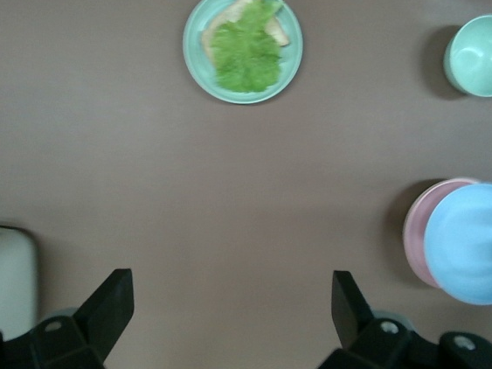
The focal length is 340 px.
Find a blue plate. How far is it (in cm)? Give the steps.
Position in the image: (487, 241)
Edges: (476, 184), (476, 304)
Size in the image = 304 - 184 = 120 px
Actual size ≈ 18.1 cm
Distance from the camera = focal length × actual size / size in the image = 340 × 18.1 / 120 = 51.3 cm
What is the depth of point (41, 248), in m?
0.605
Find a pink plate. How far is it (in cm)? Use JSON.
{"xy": [419, 229], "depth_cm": 55.6}
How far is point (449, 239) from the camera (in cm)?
52.5
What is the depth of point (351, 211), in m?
0.623
